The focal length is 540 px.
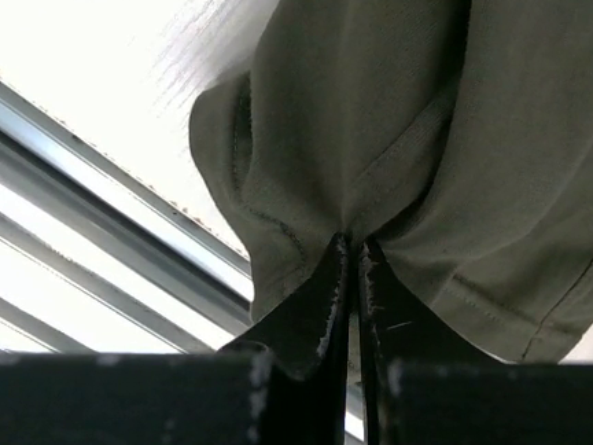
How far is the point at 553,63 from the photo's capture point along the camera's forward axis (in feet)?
0.51

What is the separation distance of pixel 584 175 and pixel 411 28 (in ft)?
0.30

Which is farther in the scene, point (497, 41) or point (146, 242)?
point (146, 242)

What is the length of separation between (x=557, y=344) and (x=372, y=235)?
4.37 inches

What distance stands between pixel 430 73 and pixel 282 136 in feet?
0.16

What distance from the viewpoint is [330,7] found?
0.510ft

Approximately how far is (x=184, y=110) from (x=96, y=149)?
0.115 ft

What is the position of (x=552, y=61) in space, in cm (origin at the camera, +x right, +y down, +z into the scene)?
(7.6, -4.9, 15.6)

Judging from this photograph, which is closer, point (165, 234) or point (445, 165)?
point (445, 165)

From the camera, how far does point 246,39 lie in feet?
0.63

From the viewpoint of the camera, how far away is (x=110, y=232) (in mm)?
214

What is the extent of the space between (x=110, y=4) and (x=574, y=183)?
6.88 inches

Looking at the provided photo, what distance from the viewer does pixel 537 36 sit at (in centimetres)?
15.1

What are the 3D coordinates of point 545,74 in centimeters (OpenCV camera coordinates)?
(7.4, -4.5, 15.7)

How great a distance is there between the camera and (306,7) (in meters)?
0.16

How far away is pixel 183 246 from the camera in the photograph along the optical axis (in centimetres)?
21.7

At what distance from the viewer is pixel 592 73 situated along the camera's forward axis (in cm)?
16.0

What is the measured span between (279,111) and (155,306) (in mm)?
103

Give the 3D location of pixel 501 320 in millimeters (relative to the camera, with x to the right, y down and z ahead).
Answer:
(80, 39, 206)

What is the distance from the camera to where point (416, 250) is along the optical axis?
0.536 ft
